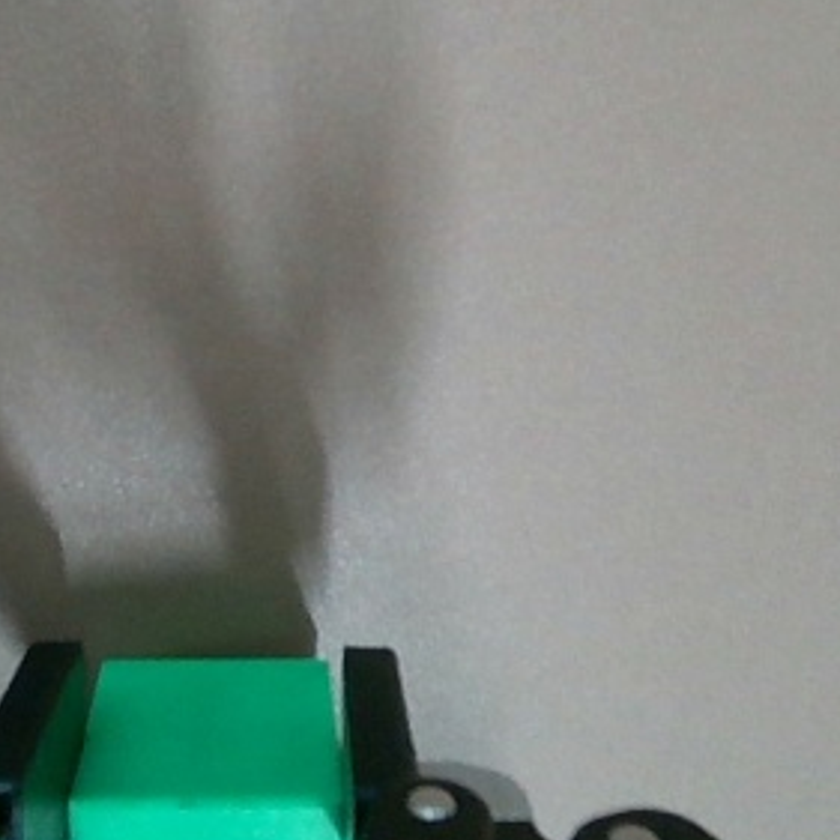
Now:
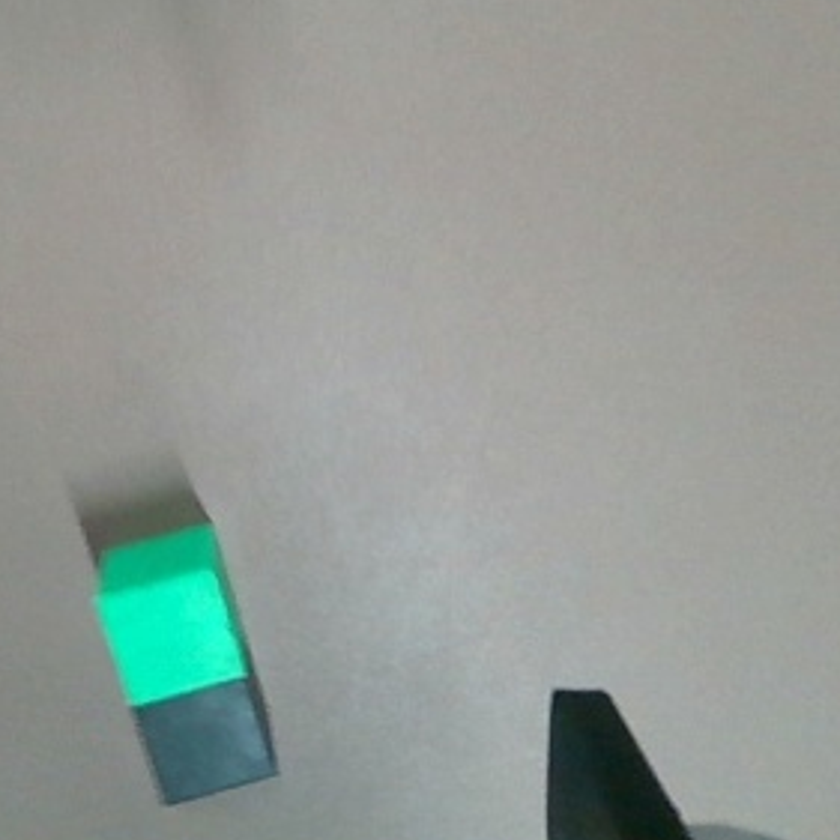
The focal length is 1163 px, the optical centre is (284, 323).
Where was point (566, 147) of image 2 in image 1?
[718, 241]
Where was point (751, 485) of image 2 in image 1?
out of view
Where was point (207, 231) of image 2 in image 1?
out of view
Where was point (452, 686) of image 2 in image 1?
out of view
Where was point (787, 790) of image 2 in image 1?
out of view
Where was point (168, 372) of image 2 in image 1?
out of view
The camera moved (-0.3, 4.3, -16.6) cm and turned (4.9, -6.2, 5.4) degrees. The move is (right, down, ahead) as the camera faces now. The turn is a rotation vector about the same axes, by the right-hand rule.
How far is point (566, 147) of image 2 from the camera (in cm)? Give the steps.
Match in image 1: (718, 241)
Lens distortion: small
Without the rotation = (718, 241) rotated by (-4.9, 6.2, -5.4) degrees = (860, 291)
Disparity in x = 860 - 566 = 294 px
Pixels from centre = 860 - 284 = 576 px
Depth = (focal length · move right - pixels from centre · move ahead) / disparity = (1163 · (-0.3) - 576 · (-16.6)) / 294 = (-348.9 - (-9561.6)) / 294 = 9212.7 / 294 = 31.3 cm
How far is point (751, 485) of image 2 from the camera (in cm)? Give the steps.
Match in image 1: out of view, so can't triangulate
Estimated depth ≈ 33.8 cm
